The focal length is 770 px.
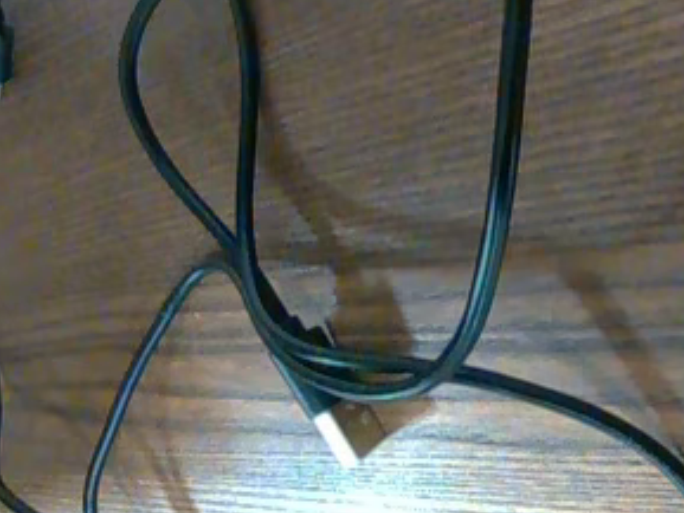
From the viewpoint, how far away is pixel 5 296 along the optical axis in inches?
10.45

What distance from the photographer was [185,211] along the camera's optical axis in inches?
7.73

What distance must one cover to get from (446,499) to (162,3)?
128 mm

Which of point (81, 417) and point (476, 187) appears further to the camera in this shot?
point (81, 417)

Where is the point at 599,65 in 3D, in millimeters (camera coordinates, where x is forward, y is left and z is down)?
(119, -41, -31)

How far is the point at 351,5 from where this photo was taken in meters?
0.151

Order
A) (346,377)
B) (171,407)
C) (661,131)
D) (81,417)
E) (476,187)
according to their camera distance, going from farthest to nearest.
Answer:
(81,417) > (171,407) > (346,377) > (476,187) > (661,131)

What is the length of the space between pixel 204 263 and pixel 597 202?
0.102 metres

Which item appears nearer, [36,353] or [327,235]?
[327,235]

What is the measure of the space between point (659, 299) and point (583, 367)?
2.0 cm

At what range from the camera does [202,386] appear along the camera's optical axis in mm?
206

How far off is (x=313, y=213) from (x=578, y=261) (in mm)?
62

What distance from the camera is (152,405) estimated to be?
22.3cm

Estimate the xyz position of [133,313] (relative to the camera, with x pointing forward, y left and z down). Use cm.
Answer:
(22.0, 5.4, 1.5)

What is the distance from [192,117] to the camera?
18.8 cm

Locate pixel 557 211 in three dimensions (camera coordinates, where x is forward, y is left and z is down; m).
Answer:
(0.129, -0.037, -0.008)

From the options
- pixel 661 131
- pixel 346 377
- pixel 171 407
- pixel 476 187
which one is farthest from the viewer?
pixel 171 407

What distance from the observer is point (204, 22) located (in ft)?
0.589

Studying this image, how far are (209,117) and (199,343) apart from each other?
0.057 metres

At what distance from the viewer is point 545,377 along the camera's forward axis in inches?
5.36

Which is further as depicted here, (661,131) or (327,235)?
(327,235)

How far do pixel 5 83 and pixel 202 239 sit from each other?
0.280 ft

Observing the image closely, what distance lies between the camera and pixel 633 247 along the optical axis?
12.0 cm
